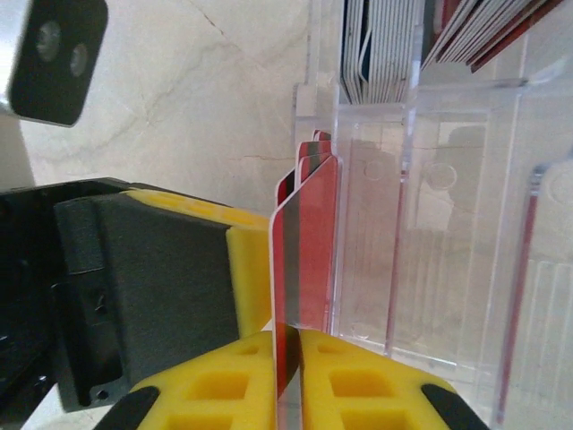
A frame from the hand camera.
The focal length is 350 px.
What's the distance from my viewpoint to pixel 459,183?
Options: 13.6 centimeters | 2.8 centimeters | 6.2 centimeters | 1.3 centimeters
13.6 centimeters
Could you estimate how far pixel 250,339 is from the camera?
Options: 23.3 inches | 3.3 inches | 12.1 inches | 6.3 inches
3.3 inches
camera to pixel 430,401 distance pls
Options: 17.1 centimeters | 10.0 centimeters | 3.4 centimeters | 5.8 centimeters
5.8 centimeters
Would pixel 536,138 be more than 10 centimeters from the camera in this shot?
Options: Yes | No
Yes
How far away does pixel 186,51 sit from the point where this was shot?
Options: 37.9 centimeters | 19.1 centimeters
19.1 centimeters
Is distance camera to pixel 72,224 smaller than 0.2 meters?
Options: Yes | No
Yes
